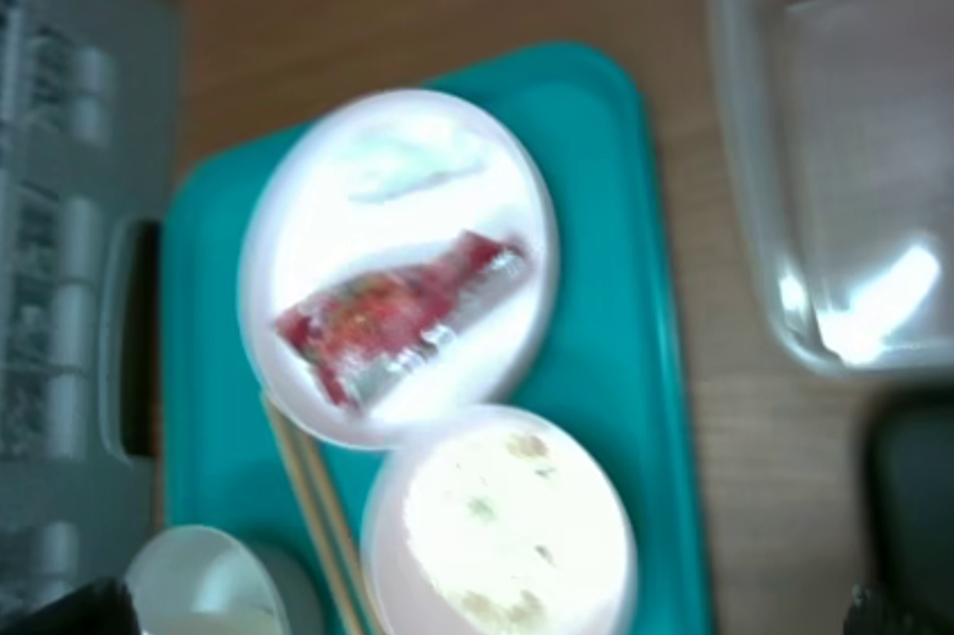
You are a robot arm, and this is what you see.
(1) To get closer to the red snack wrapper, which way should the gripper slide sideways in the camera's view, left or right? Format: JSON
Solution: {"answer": "left"}
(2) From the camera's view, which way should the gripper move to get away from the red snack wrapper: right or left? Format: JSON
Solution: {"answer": "right"}
